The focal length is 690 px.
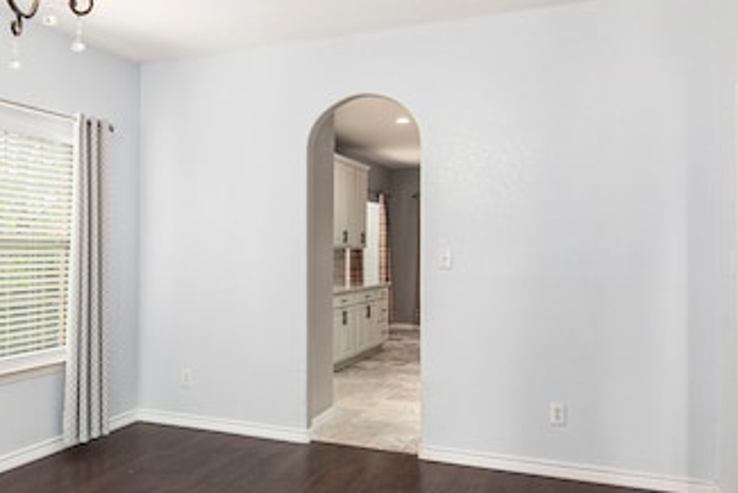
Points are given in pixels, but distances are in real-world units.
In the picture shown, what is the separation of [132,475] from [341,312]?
3.68m

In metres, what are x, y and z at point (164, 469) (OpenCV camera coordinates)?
(-1.19, 1.28, 3.94)

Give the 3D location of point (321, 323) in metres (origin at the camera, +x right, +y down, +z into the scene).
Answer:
(-0.37, 0.56, 5.09)

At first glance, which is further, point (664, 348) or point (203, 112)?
point (203, 112)

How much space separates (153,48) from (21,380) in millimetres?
2351

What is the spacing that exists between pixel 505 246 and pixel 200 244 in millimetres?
2091

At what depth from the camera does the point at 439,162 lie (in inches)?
170

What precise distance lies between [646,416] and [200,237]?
2.96m

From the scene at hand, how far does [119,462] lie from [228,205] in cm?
182

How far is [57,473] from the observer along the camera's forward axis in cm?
377

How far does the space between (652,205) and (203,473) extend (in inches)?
114

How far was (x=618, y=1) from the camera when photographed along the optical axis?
4.01m

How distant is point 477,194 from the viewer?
4.26 metres

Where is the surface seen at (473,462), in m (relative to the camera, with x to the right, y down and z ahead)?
(0.58, 1.25, 4.26)

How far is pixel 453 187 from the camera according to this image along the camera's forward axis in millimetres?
4299

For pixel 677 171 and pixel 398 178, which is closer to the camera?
pixel 677 171

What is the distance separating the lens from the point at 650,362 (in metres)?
4.01

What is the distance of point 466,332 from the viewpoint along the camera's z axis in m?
4.28

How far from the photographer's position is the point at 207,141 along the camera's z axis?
4.83 meters

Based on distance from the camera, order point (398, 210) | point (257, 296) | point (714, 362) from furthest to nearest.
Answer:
point (398, 210) > point (257, 296) > point (714, 362)

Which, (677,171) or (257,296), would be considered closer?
(677,171)

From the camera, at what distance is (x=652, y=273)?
4.00 meters

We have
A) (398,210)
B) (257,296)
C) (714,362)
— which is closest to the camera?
(714,362)
